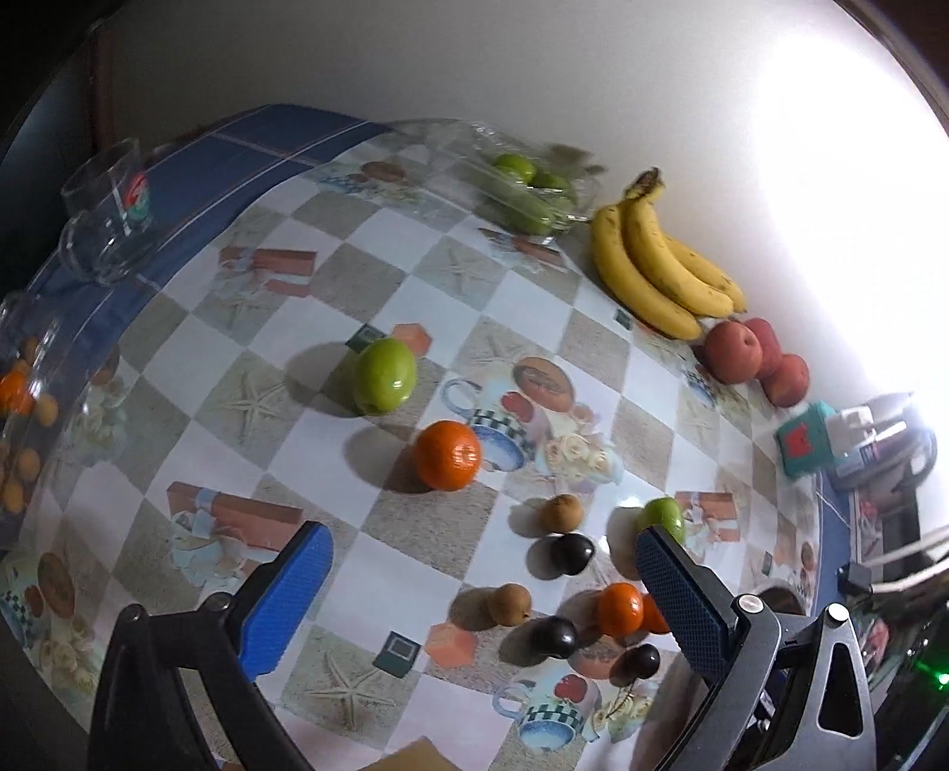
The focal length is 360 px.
To widen the gap between the green fruit at (664, 512) and the green apple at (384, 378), which way in the picture should the green fruit at (664, 512) be slid, left or right?
right
If the camera photo were rotated 180 degrees, which side of the green apple would the green fruit at (664, 512) appear on: right or left?
left
With pixel rows counted downward from the top edge, which has the smaller row number, the green fruit at (664, 512) or the green apple?
the green apple
